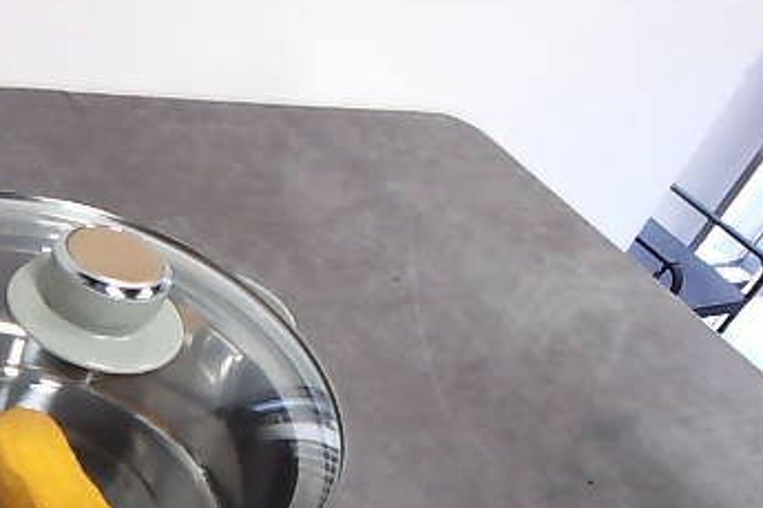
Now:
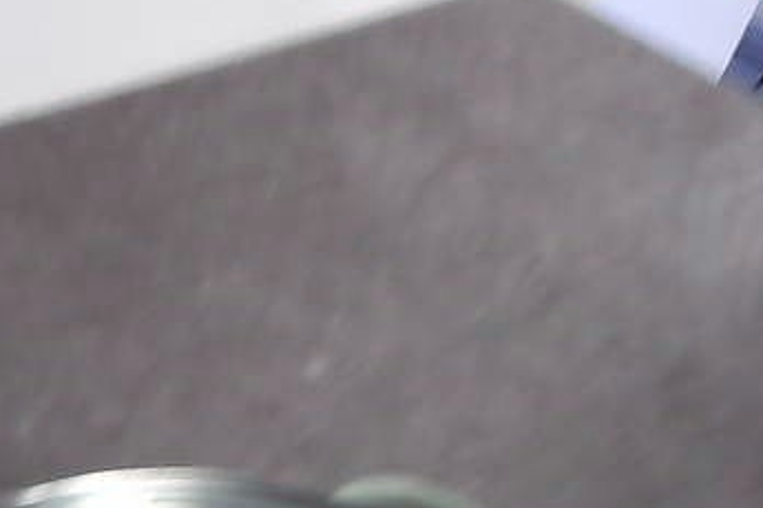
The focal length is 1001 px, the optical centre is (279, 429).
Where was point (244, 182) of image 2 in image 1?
[207, 173]
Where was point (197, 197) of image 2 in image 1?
[171, 172]
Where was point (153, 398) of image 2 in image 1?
hidden
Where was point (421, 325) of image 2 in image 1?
[304, 287]
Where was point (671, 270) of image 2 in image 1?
[494, 310]
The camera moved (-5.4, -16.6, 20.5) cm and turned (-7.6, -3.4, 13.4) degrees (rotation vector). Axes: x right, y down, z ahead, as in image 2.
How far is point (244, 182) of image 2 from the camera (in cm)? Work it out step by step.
Same point in image 1: (207, 173)
Lens distortion: small
With the camera's turn undone = (207, 173) rotated by (7.6, 3.4, -13.4) degrees = (189, 46)
Parallax in y = 46 - 182 = -136 px
Pixels from centre = 46 - 429 = -383 px
Depth = (focal length * move down - pixels from centre * move ahead) / parallax = (1001 * (-16.6) - (-383) * 20.5) / (-136) = (-16616.6 - (-7851.5)) / (-136) = -8765.1 / (-136) = 64.4 cm
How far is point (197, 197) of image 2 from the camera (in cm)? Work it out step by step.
Same point in image 1: (171, 172)
Lens distortion: small
With the camera's turn undone = (171, 172) rotated by (7.6, 3.4, -13.4) degrees = (153, 55)
Parallax in y = 55 - 197 = -142 px
Pixels from centre = 55 - 429 = -374 px
Depth = (focal length * move down - pixels from centre * move ahead) / parallax = (1001 * (-16.6) - (-374) * 20.5) / (-142) = (-16616.6 - (-7667)) / (-142) = -8949.6 / (-142) = 63.0 cm
